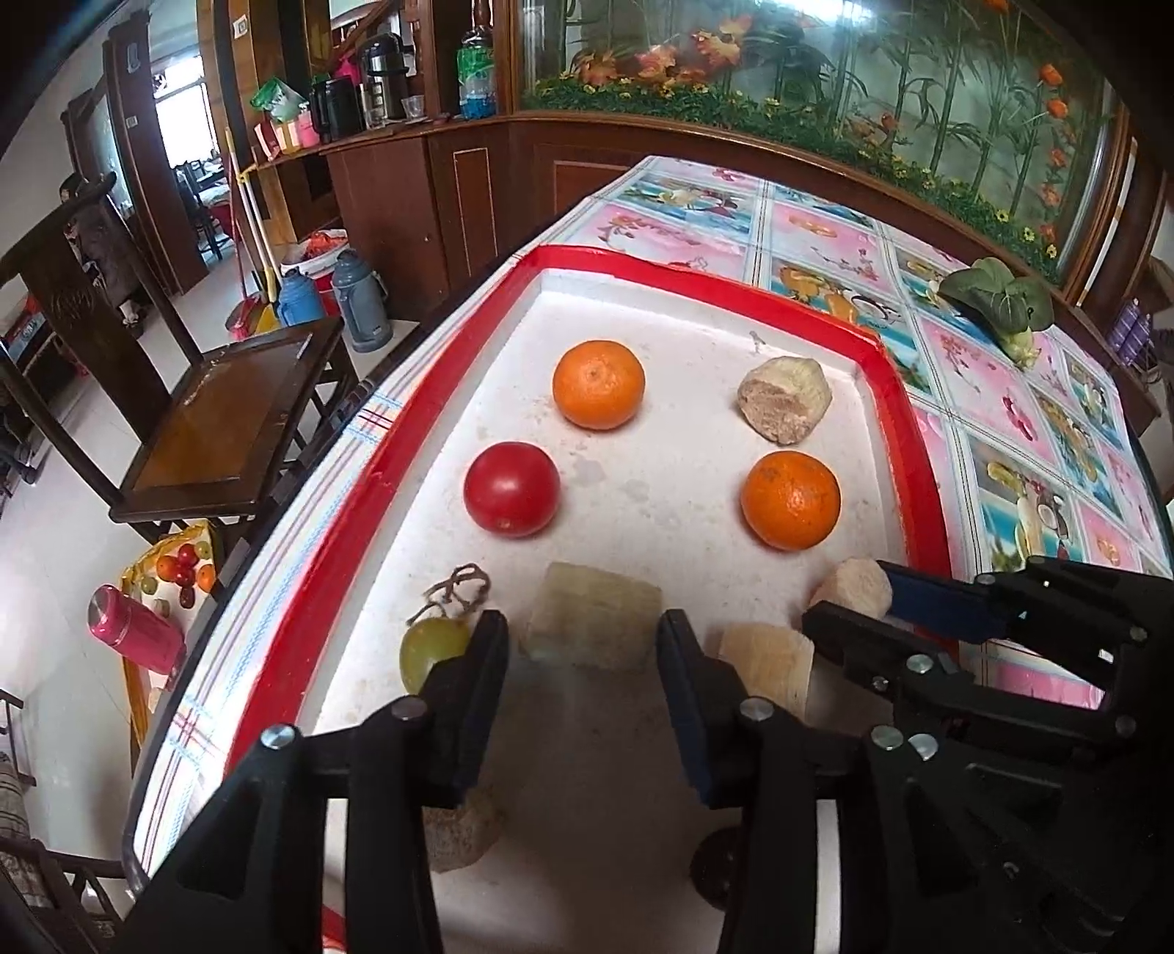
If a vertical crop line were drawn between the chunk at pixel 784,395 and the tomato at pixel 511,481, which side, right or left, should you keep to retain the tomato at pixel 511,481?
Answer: Left
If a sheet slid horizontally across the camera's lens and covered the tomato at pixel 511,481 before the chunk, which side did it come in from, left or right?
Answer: Left
